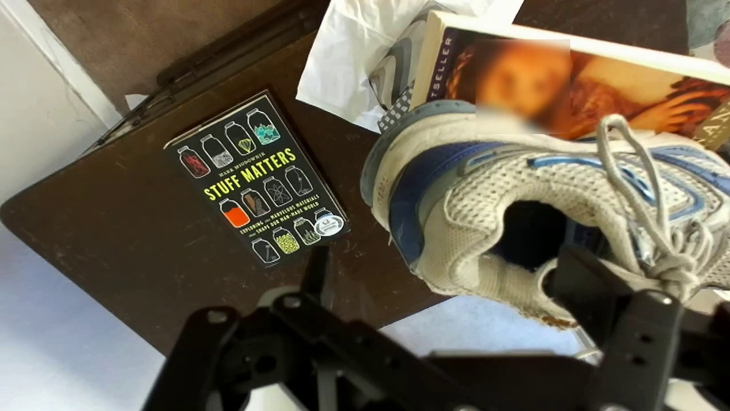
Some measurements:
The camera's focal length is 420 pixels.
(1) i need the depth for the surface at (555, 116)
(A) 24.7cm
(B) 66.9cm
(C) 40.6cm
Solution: A
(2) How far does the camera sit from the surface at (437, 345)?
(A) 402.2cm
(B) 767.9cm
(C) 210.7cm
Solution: C
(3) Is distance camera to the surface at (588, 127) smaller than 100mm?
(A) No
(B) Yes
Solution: A
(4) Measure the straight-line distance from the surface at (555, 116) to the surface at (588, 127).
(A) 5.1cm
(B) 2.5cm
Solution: B
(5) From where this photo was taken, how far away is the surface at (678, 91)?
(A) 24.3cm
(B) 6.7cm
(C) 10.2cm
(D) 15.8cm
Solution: A
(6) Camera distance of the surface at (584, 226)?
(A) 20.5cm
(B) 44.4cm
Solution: A
